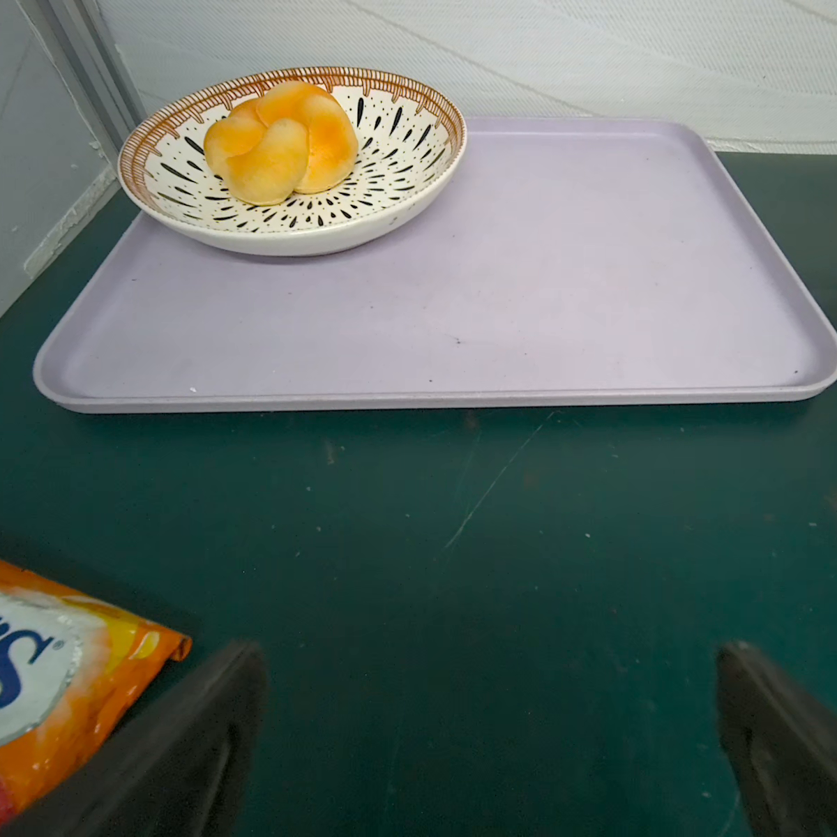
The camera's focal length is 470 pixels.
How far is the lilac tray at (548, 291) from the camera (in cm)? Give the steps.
True size ≈ 38.1 cm
Edge pixels: (98, 269), (785, 257)
Size in the image = √((785 - 98)² + (269 - 257)²) = 687 px
Distance from the camera = focal length · true size / size in the image = 470 · 38.1 / 687 = 26.1 cm
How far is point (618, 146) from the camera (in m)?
0.366
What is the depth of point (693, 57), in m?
0.355
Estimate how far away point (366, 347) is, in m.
0.234
